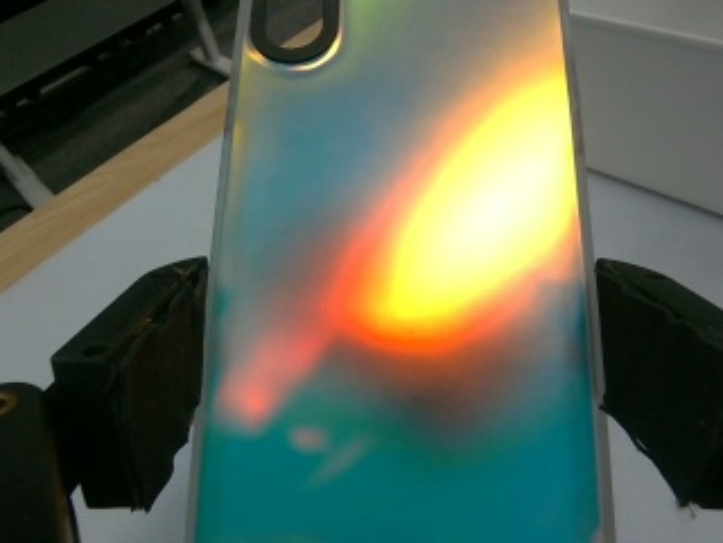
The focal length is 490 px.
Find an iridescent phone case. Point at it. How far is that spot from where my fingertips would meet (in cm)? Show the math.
Where the fingertips would meet: pixel (394, 304), depth ~ 11.4 cm
Iridescent phone case: pixel (396, 428), depth ~ 7.8 cm
Forward = object depth - fingertip depth = 7.8 - 11.4 = -3.6 cm
Right of the fingertips ~ -0.3 cm
Down from the fingertips ~ 1.8 cm
Distance = sqrt(forward**2 + right**2 + down**2) = sqrt((-3.6)**2 + (-0.3)**2 + 1.8**2) = 4.0 cm
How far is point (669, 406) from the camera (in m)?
0.070
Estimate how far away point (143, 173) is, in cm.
41.6
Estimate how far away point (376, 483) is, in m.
0.077
